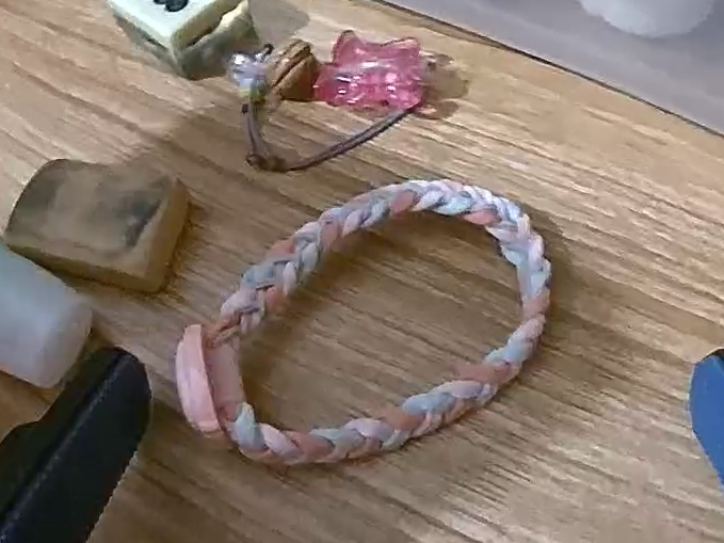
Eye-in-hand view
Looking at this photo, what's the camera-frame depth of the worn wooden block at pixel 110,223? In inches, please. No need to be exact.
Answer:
5
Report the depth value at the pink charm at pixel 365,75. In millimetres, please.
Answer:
155
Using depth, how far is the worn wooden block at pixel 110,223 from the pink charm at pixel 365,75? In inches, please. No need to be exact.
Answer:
3
